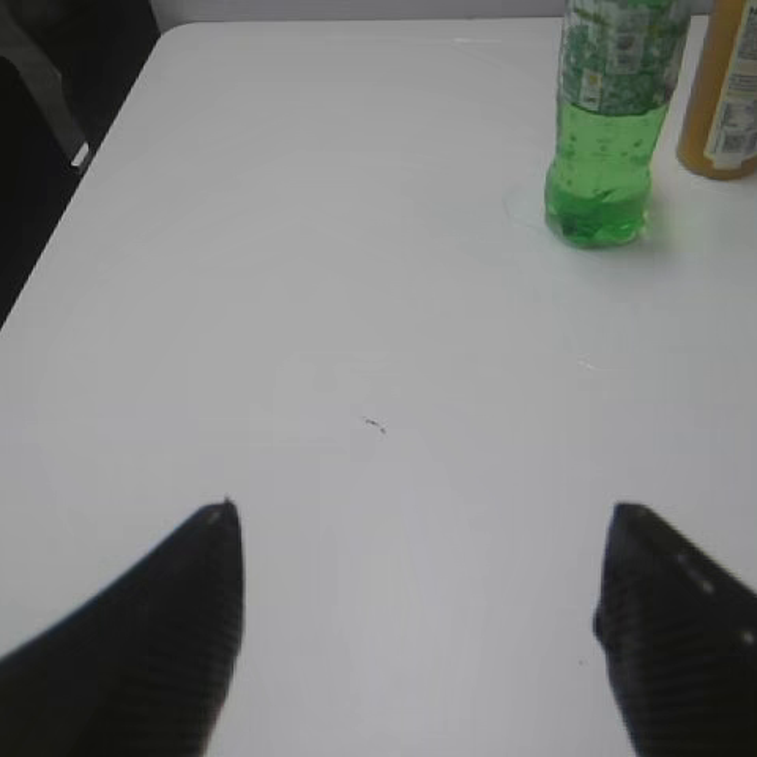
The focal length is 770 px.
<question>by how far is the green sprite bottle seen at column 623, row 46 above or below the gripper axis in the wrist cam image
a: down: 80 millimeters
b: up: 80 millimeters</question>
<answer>b</answer>
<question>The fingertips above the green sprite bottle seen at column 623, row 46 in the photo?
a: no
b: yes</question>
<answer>a</answer>
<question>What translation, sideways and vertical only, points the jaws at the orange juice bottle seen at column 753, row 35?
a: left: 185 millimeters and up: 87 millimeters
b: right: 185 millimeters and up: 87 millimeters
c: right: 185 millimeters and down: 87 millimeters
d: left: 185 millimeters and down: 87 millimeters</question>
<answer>b</answer>
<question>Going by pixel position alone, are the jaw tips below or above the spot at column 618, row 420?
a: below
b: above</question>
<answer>a</answer>
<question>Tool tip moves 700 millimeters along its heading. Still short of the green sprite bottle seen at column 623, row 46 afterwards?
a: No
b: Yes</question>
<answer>a</answer>
